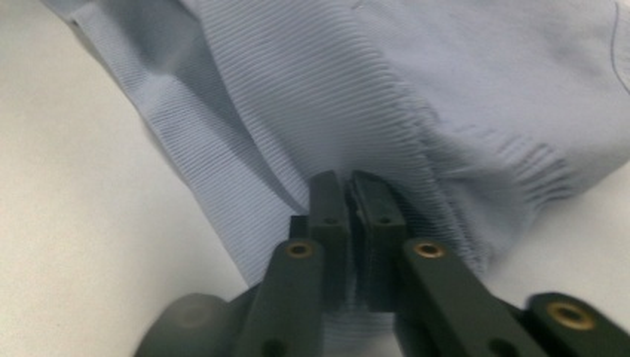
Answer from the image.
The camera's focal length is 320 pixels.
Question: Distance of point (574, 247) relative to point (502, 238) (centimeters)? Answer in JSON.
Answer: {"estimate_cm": 5.0}

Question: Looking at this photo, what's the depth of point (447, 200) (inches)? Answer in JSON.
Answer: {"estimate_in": 3.3}

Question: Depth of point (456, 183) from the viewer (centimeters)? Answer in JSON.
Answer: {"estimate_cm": 8.4}

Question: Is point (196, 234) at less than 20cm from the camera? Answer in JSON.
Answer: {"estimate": true}

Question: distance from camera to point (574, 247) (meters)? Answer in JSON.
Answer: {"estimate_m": 0.117}

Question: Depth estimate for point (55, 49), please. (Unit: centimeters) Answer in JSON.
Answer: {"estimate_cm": 15.5}

